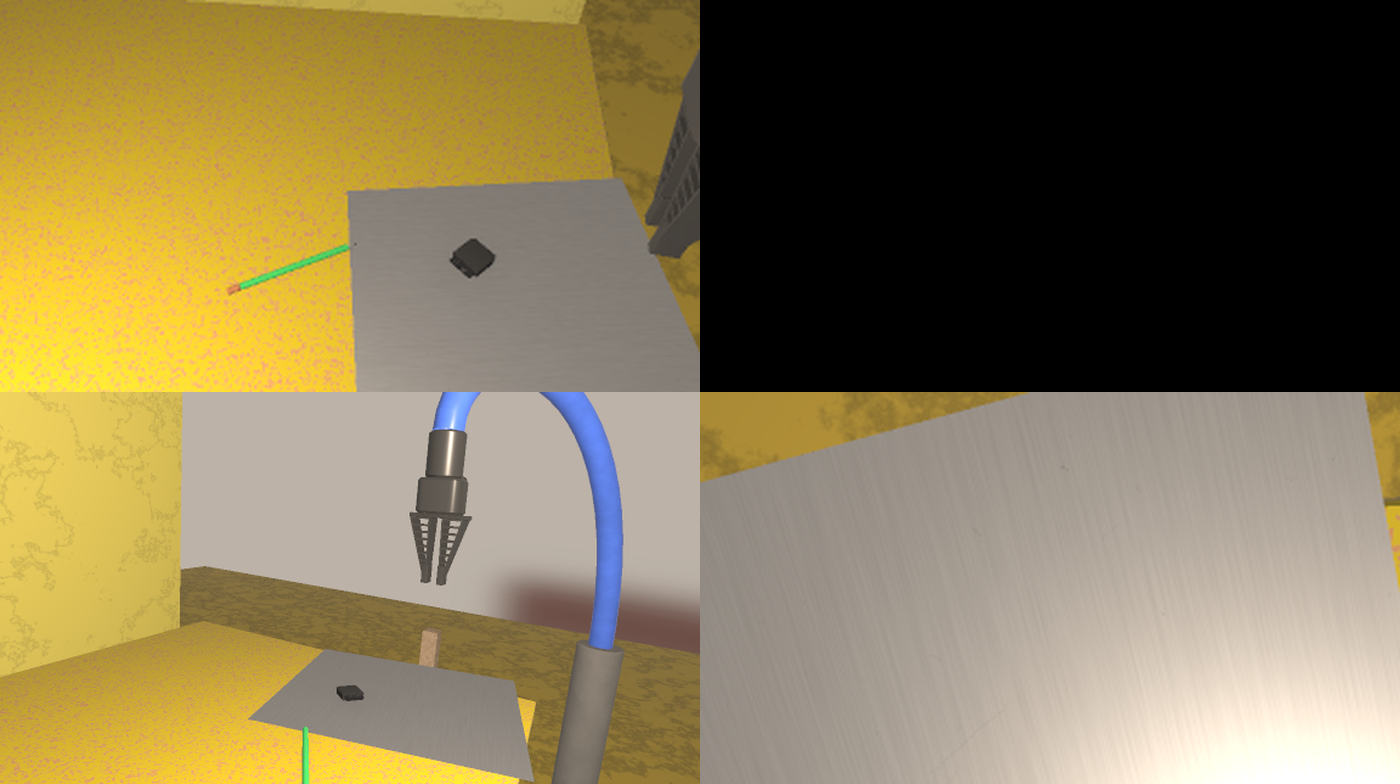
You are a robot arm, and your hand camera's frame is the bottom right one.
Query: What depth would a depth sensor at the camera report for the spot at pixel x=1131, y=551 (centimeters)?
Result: Seen from the camera, the spot at pixel x=1131, y=551 lies at a depth of 30.7 centimetres.
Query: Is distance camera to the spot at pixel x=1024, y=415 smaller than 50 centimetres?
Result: Yep.
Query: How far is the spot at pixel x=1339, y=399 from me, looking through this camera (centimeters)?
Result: The spot at pixel x=1339, y=399 is at a depth of 30.8 centimetres.
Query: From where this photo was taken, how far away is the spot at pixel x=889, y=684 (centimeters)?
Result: The distance from the camera to the spot at pixel x=889, y=684 is 30.4 centimetres.
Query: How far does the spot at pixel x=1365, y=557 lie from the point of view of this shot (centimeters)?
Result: The image puts the spot at pixel x=1365, y=557 at a depth of 31.5 centimetres.
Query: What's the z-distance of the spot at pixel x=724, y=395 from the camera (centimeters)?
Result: The z-distance from the camera to the spot at pixel x=724, y=395 is 109.4 centimetres.
